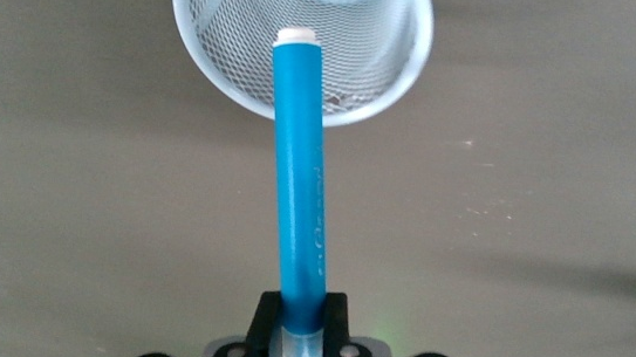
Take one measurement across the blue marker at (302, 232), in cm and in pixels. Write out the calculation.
Real span ≈ 1.5 cm
Edges: (279, 233), (323, 232)
Span in the image = √((323 - 279)² + (233 - 232)²) = 44 px
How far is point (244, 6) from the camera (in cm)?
19.7
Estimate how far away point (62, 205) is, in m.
0.446
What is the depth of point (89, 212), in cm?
44.7
